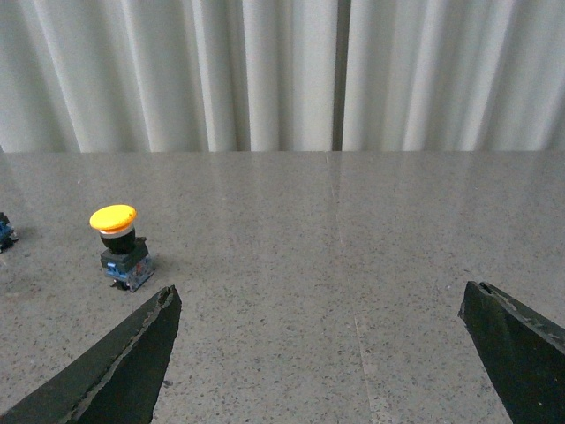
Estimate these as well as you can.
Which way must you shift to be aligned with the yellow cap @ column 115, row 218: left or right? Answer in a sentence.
To bring the tool in line with the yellow cap @ column 115, row 218, nudge it left.
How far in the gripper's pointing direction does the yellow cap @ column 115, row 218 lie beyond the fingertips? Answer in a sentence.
The yellow cap @ column 115, row 218 lies ahead of the gripper tips, along the gripper axis, by 0.194 m.
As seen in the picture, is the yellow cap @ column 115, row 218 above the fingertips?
Yes.
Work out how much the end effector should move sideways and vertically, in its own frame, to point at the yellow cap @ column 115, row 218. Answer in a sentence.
Aligning the claw with the yellow cap @ column 115, row 218 in the gripper's own frame takes 0.159 m to the left and 0.089 m down.
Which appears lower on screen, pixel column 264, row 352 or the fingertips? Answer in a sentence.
Pixel column 264, row 352 is lower in the camera image.
